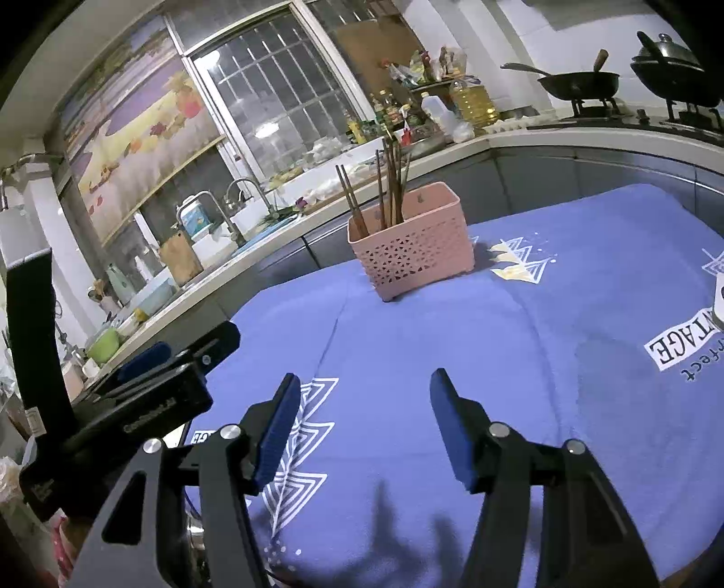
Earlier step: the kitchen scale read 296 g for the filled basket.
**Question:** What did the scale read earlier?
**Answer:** The scale read 296 g.

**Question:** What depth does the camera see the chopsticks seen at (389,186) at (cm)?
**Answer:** approximately 40.4 cm

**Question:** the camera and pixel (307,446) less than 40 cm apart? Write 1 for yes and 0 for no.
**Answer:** 1

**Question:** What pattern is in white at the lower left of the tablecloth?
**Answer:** It has a column of nested white triangles.

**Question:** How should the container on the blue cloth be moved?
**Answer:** Grip it gently by its sides and keep it upright so the sticks inside don't fall out.

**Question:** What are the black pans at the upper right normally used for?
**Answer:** They are normally used for cooking food, such as frying or stir-frying.

